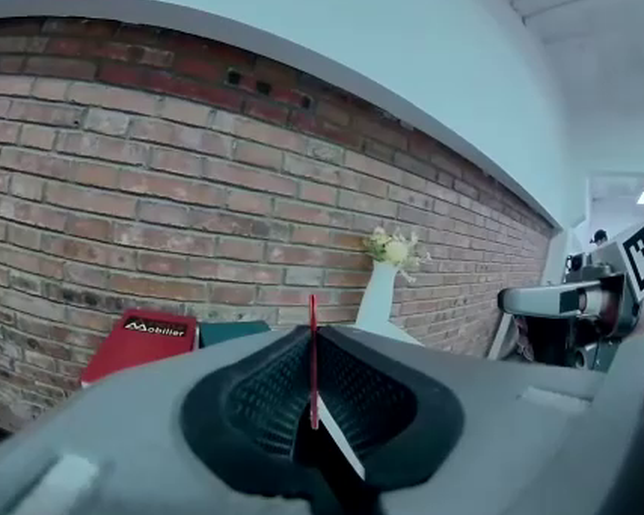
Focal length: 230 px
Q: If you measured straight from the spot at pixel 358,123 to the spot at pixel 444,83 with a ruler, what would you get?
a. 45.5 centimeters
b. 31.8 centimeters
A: b. 31.8 centimeters
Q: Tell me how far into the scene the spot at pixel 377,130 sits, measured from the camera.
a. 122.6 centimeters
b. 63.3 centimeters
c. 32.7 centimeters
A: b. 63.3 centimeters
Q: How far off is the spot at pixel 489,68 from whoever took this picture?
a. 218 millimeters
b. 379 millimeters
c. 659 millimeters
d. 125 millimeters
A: c. 659 millimeters
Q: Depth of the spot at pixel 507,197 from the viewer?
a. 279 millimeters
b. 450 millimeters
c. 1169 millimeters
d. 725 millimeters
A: c. 1169 millimeters
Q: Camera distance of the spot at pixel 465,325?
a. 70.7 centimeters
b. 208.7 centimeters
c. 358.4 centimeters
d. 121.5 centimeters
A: d. 121.5 centimeters
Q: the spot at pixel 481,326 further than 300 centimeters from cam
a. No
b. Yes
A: a. No
